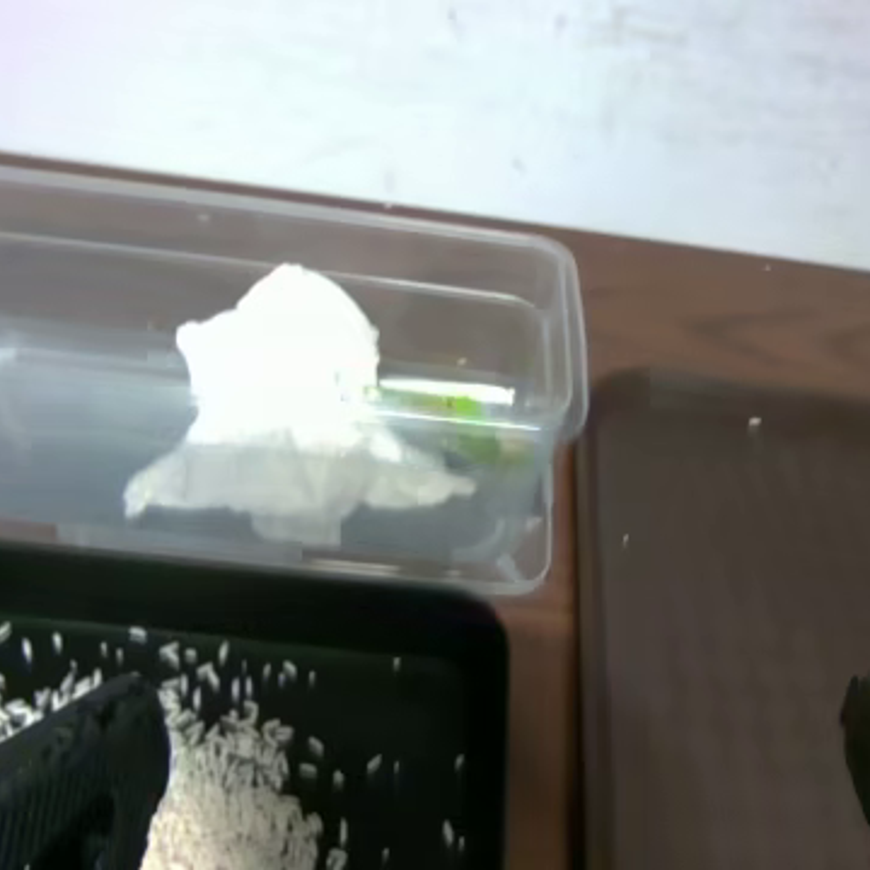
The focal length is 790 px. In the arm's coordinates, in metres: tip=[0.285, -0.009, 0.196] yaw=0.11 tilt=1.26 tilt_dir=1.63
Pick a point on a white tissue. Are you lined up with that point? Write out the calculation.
White tissue: pixel (288, 457)
Where the gripper would land if it went straight down: below the image
Offset right in the image: about -0.060 m
Offset up in the image: about 0.167 m
Image right, in the arm's axes = (cos(yaw), sin(yaw)) = (cos(0.11), sin(0.11)) = (0.994, 0.110)
Image up, in the arm's axes = (-sin(yaw), cos(yaw)) = (-0.110, 0.994)
Move = offset right * image right + offset up * image up = -0.060 * (0.994, 0.110) + 0.167 * (-0.110, 0.994) = (-0.078, 0.159) m
Target = tip + move = (0.285, -0.009) + (-0.078, 0.159) = (0.207, 0.150) m
Distance to move = sqrt((-0.078)^2 + 0.159^2) = 0.177 m
Lined up (within 0.02 m)? 0.177 >= 0.02, so no
